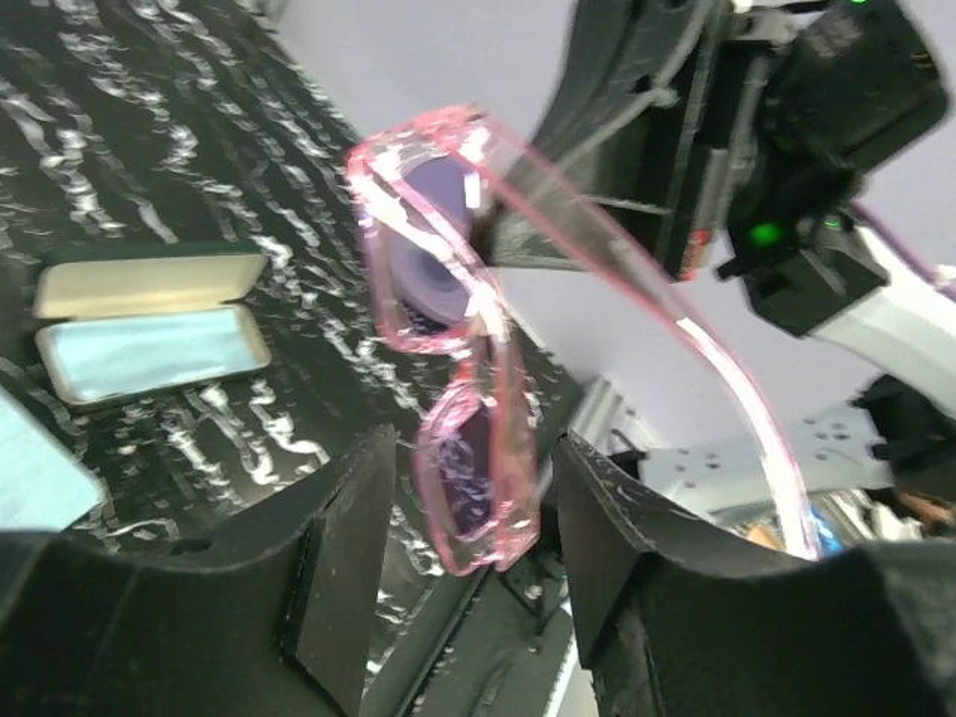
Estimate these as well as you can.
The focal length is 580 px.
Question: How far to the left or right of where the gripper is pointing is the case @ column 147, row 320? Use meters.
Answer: 0.268 meters to the left

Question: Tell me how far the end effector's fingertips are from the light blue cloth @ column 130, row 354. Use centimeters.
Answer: approx. 40.2 centimeters

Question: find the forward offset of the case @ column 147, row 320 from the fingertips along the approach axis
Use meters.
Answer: approx. 0.245 meters

